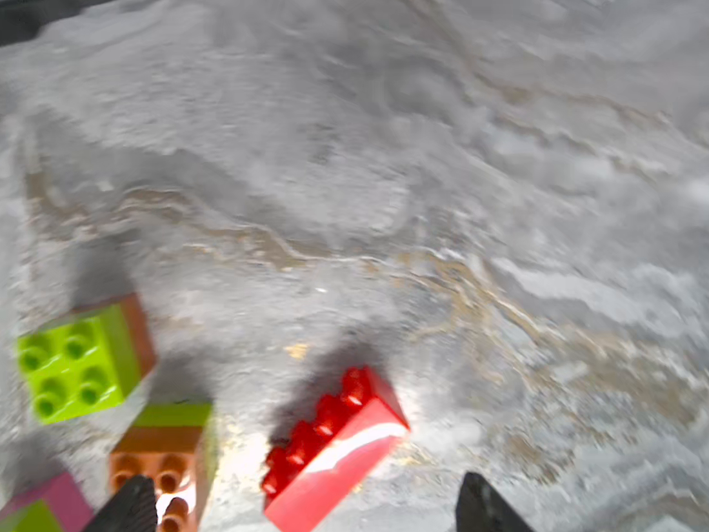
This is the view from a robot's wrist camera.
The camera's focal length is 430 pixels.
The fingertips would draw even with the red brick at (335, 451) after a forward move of 5.5 cm.
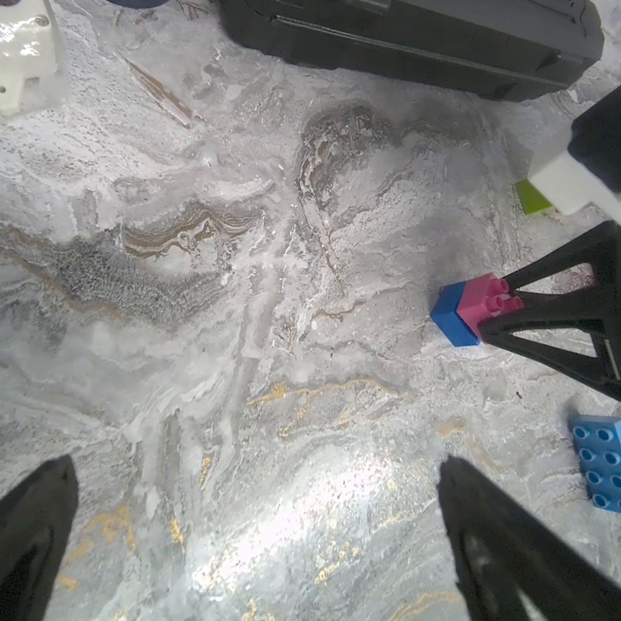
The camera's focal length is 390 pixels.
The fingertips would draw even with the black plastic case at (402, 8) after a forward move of 22.3 cm.
